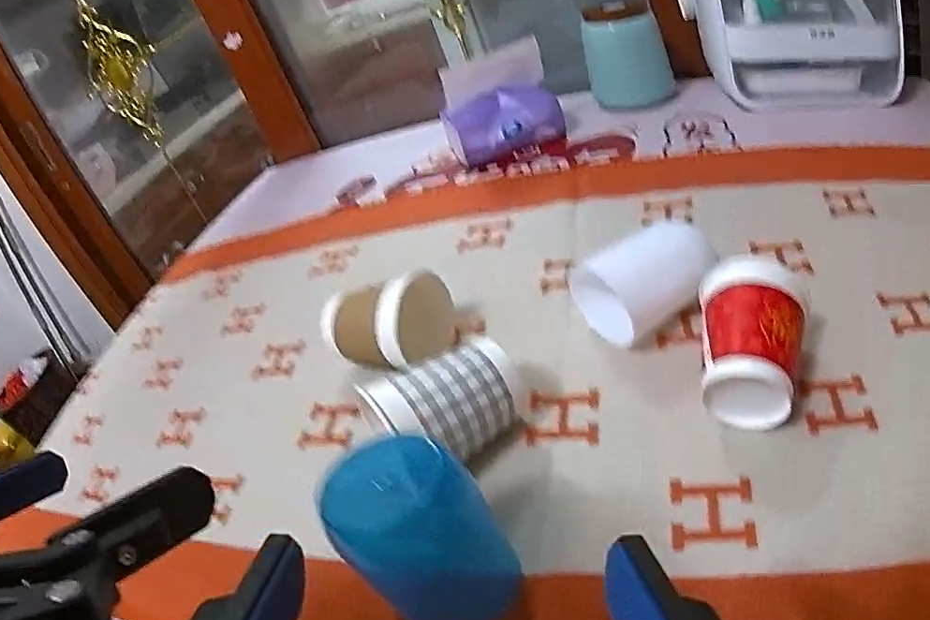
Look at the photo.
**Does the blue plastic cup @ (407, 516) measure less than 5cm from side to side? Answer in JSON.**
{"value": false}

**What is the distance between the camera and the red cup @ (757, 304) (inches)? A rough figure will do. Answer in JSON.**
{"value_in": 11}

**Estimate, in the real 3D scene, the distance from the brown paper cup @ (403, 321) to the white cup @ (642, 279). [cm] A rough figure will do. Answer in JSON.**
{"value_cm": 16}

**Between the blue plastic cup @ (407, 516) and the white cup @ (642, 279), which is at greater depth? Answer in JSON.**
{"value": "white cup"}

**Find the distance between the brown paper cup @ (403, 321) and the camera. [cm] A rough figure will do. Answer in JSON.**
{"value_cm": 39}

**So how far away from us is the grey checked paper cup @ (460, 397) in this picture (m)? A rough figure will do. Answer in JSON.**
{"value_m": 0.32}

